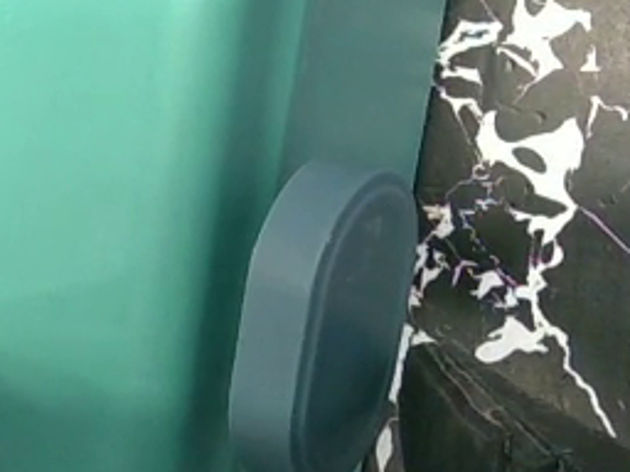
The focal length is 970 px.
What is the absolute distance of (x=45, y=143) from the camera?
13.6 cm

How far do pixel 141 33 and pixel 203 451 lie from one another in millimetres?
63

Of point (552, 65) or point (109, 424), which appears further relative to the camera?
point (552, 65)

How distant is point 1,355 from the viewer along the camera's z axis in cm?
14.1

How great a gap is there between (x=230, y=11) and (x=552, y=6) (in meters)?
0.149

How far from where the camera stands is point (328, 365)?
0.440 ft

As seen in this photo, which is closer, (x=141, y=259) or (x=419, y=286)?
(x=141, y=259)

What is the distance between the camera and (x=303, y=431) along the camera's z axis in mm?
130

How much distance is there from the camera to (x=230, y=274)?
5.65 inches

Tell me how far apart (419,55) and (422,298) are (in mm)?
72

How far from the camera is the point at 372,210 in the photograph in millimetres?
138

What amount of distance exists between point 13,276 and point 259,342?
0.039m

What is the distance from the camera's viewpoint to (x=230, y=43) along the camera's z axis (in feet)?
0.444

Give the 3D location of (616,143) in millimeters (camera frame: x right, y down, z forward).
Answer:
(77, -24, 259)

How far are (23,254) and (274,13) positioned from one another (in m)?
0.051

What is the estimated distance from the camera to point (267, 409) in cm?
13.0

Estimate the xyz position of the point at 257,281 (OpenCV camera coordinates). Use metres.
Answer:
(-0.008, 0.006, 0.130)

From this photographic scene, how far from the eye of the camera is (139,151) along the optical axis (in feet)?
0.435

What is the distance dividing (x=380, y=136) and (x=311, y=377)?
9.7cm

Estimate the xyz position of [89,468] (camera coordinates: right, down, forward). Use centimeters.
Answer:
(-3.3, 3.4, 13.9)

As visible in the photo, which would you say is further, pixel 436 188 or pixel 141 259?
pixel 436 188
